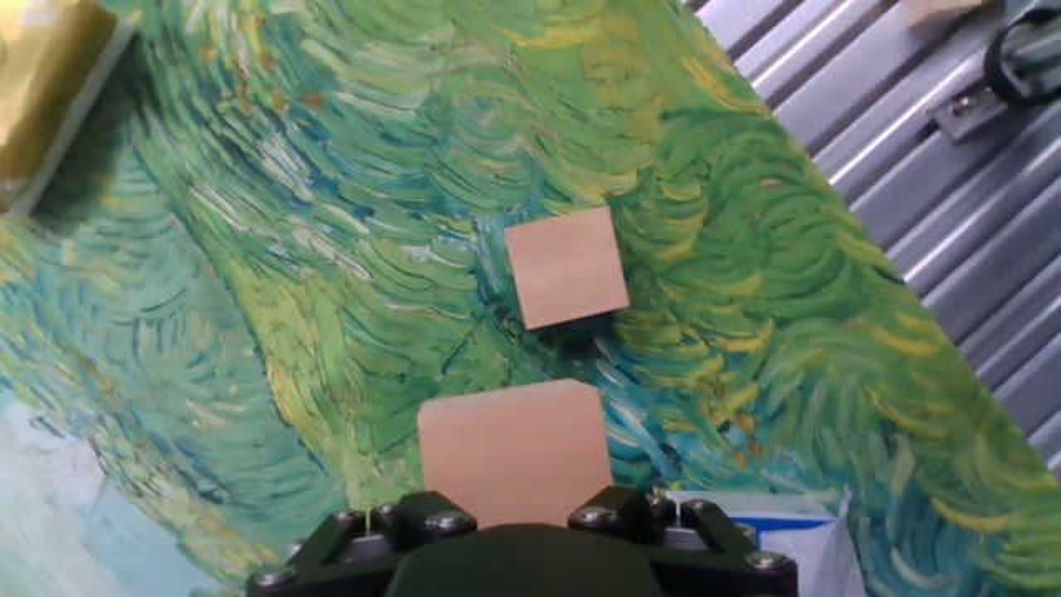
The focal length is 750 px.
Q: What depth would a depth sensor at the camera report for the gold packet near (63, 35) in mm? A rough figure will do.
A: About 404 mm
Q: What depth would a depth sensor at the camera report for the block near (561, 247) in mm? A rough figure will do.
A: About 418 mm
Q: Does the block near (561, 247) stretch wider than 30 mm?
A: Yes
